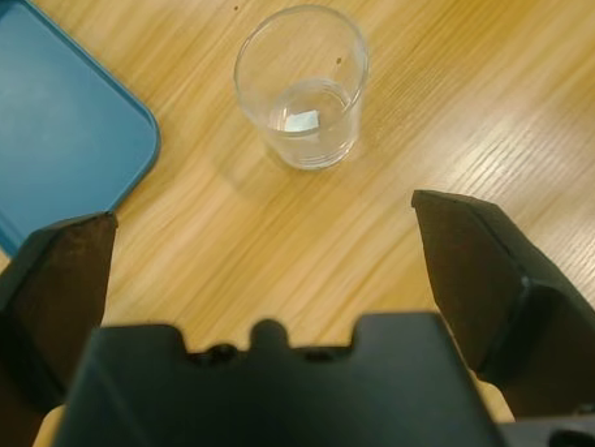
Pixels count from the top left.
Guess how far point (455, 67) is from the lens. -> 0.283 metres
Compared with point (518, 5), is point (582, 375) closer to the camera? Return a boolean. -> true
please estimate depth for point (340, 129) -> 0.233 metres
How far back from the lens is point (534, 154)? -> 0.269 metres
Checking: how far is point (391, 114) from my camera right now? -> 0.286 metres
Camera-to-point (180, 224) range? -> 0.300 metres
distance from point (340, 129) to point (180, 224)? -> 0.147 metres
